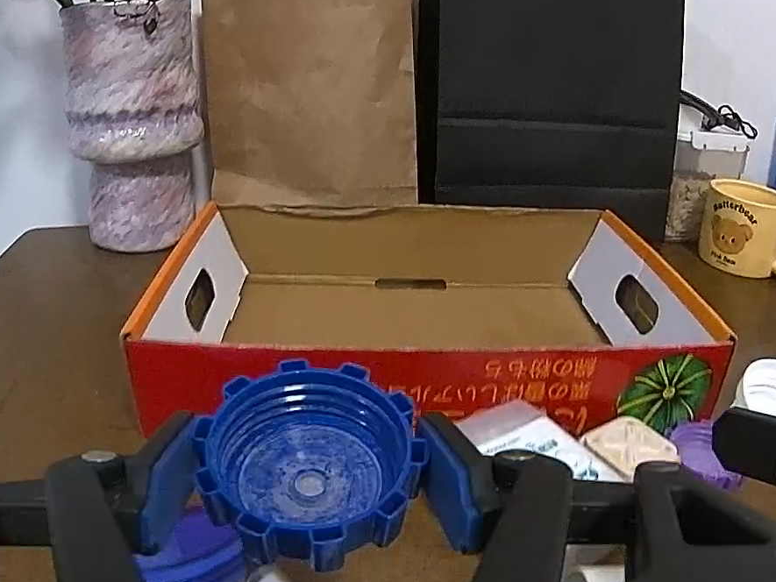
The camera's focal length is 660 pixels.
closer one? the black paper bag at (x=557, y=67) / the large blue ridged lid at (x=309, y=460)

It looks like the large blue ridged lid is nearer.

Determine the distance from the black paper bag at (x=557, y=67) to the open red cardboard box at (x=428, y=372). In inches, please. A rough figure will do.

Close to 15 in.

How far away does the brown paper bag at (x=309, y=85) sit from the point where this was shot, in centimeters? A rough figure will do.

61 cm from the camera.

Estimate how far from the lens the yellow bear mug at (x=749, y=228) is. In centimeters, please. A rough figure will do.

Maybe 53 cm.

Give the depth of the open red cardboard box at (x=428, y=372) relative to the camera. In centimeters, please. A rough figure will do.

It's roughly 31 cm from the lens.

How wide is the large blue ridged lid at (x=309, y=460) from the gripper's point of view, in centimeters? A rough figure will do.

5 cm

